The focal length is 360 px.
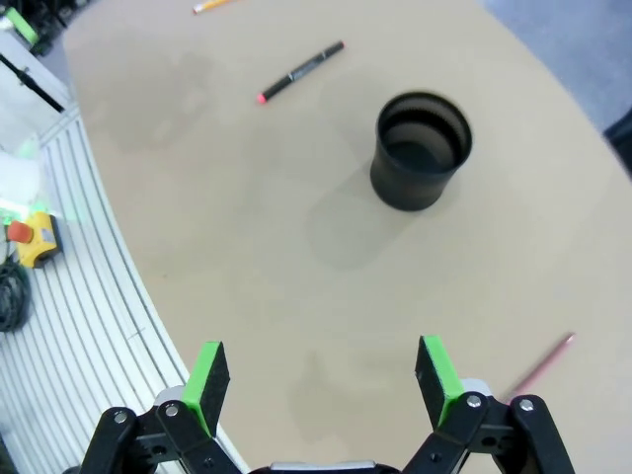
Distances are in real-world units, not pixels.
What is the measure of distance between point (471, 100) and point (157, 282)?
1.419 feet

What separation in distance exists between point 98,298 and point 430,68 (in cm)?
61.3

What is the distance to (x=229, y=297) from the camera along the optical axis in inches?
14.59

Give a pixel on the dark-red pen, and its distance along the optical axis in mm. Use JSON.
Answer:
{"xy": [539, 366], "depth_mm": 326}

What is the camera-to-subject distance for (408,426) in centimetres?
32.9

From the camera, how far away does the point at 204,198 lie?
39.5 centimetres

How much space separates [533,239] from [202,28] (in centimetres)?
53.0

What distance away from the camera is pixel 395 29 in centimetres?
41.9

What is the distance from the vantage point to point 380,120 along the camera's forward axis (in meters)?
0.297

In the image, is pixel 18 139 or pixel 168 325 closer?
pixel 168 325

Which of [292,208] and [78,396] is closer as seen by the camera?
[292,208]

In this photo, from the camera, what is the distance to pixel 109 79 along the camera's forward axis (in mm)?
450

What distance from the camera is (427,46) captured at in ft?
1.345

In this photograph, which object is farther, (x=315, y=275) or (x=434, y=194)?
(x=315, y=275)

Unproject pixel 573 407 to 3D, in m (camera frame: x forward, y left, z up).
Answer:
(0.310, -0.297, -0.187)

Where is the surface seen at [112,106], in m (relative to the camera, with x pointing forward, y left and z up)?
(0.438, 0.297, 0.203)

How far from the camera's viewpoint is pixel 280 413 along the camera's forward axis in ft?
1.126

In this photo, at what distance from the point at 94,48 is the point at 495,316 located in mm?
720
